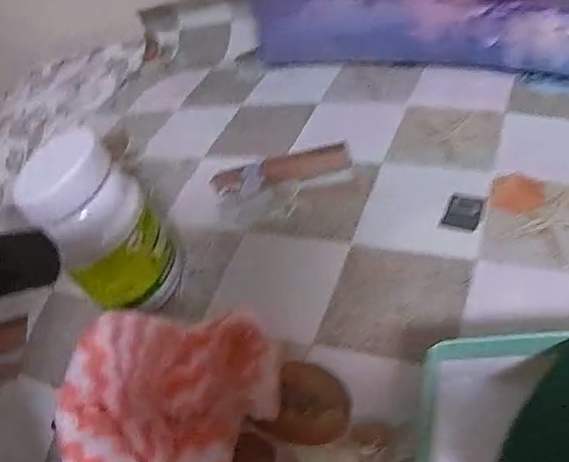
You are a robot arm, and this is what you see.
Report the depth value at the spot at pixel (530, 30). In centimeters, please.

About 30.8 centimeters from the camera.

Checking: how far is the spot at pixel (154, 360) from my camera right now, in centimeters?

The spot at pixel (154, 360) sits about 20.4 centimeters away.

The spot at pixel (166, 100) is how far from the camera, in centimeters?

About 44.4 centimeters.

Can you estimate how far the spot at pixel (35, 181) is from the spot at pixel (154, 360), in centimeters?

It comes to 10.2 centimeters.

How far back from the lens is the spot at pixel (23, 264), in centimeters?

Somewhere near 14.2 centimeters.

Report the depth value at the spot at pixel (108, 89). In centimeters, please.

Around 51.1 centimeters.

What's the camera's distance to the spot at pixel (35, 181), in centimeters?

Maybe 22.2 centimeters.

